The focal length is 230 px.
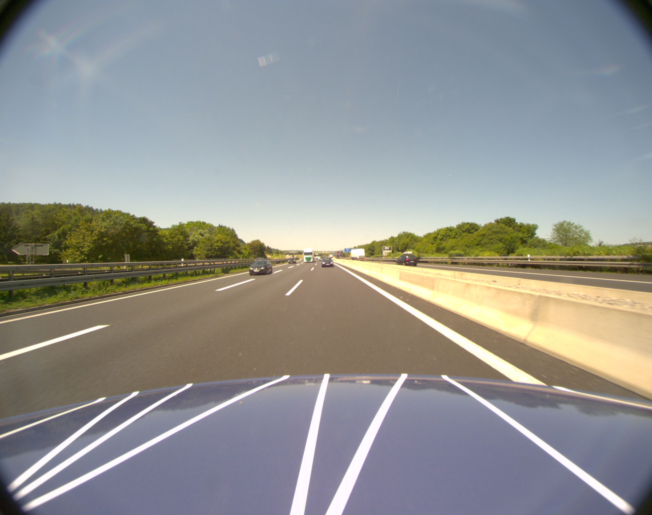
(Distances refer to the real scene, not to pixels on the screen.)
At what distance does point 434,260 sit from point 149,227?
170ft

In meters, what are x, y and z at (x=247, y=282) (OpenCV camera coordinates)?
(-5.66, 1.58, 16.25)

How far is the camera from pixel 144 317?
278 inches

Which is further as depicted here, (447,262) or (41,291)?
(447,262)

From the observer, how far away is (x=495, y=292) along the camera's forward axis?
6291mm

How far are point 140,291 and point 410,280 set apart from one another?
1433 centimetres

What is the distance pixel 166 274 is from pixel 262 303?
11.5 metres

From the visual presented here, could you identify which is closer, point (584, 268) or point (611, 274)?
point (611, 274)

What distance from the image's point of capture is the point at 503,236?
200 feet

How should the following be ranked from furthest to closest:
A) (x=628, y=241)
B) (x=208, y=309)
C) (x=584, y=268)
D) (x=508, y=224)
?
(x=508, y=224), (x=584, y=268), (x=628, y=241), (x=208, y=309)

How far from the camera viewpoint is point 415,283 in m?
8.67

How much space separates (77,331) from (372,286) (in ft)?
35.4

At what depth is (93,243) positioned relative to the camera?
116 feet

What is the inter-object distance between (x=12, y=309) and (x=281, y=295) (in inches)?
356

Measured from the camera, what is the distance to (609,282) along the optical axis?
1165 centimetres

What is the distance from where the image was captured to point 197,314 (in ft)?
23.5

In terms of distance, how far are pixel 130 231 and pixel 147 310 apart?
138 ft

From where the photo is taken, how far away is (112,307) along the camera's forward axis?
8.92 m

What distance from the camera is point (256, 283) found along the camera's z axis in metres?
15.2

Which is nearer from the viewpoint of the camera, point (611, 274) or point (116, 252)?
point (611, 274)

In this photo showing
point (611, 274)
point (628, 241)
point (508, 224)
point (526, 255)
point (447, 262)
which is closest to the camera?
point (628, 241)

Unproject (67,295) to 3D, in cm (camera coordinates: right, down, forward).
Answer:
(-1095, 151, 965)

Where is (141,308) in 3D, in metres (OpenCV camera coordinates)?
(-6.85, 1.77, 8.45)
